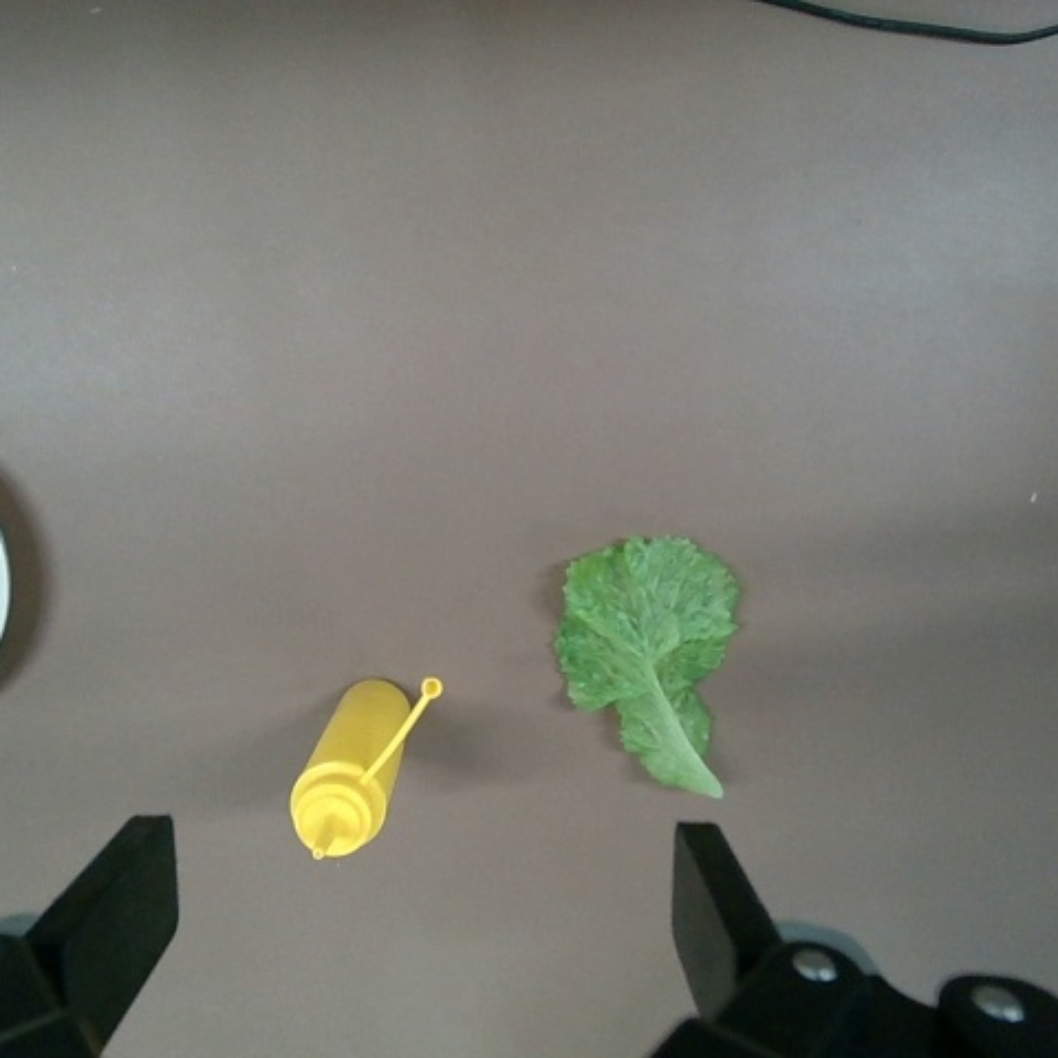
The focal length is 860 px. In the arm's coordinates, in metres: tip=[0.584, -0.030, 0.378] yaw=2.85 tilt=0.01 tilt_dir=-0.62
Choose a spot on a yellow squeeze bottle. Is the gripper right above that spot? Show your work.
Yellow squeeze bottle: at (342, 792)
Going straight down, the gripper lands at: (469, 558)
Error right in the picture ≈ -0.060 m
Error up in the picture ≈ -0.092 m
Picture right, in the arm's axes = (cos(yaw), sin(yaw)) = (cos(2.85), sin(2.85)) = (-0.958, 0.287)
Picture up, in the arm's axes = (-sin(yaw), cos(yaw)) = (-0.287, -0.958)
Move = error right * picture right + error up * picture up = -0.060 * (-0.958, 0.287) + (-0.092) * (-0.287, -0.958) = (0.084, 0.071) m
Target = tip + move = (0.584, -0.030) + (0.084, 0.071) = (0.668, 0.041) m
Distance to move = sqrt(0.084^2 + 0.071^2) = 0.110 m
Lined up (within 0.02 m)? 0.110 >= 0.02, so no
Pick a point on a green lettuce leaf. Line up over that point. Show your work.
Green lettuce leaf: at (646, 629)
Going straight down, the gripper lands at: (469, 558)
Error right in the picture ≈ 0.110 m
Error up in the picture ≈ -0.043 m
Picture right, in the arm's axes = (cos(yaw), sin(yaw)) = (cos(2.85), sin(2.85)) = (-0.958, 0.287)
Picture up, in the arm's axes = (-sin(yaw), cos(yaw)) = (-0.287, -0.958)
Move = error right * picture right + error up * picture up = 0.110 * (-0.958, 0.287) + (-0.043) * (-0.287, -0.958) = (-0.093, 0.073) m
Target = tip + move = (0.584, -0.030) + (-0.093, 0.073) = (0.491, 0.043) m
Distance to move = sqrt((-0.093)^2 + 0.073^2) = 0.118 m
Already lined up (within 0.02 m)? 0.118 >= 0.02, so no
